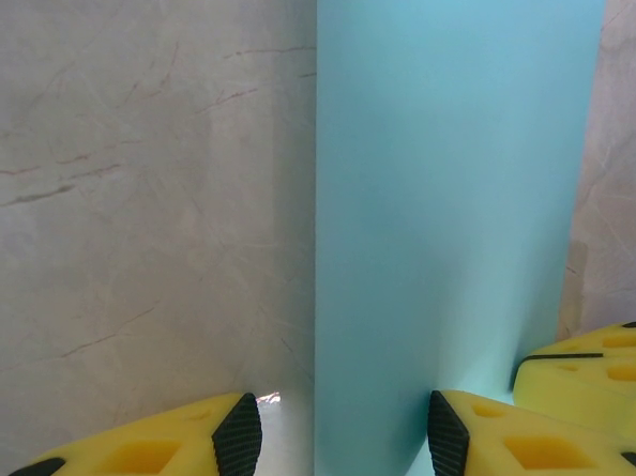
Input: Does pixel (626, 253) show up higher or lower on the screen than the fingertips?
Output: higher
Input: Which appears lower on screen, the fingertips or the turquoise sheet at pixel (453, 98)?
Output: the fingertips
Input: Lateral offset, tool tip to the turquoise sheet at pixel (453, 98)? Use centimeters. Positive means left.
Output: -2.6
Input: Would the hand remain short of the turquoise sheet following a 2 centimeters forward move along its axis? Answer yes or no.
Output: yes
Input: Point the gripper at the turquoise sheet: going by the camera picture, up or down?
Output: up
